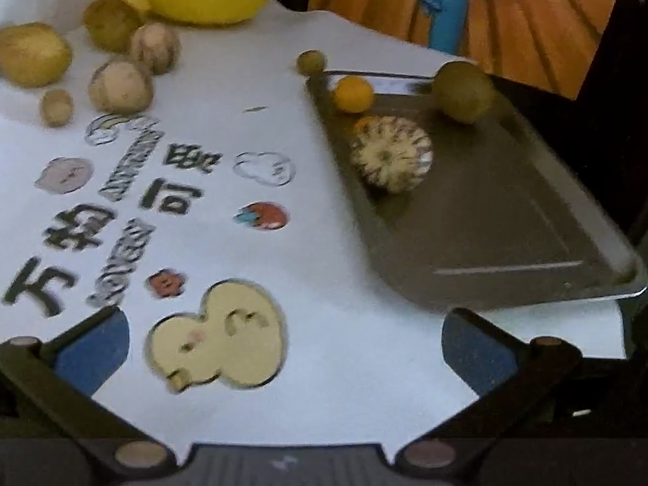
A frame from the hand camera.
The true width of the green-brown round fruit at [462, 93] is 0.060m.
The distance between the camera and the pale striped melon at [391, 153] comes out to 0.310m.
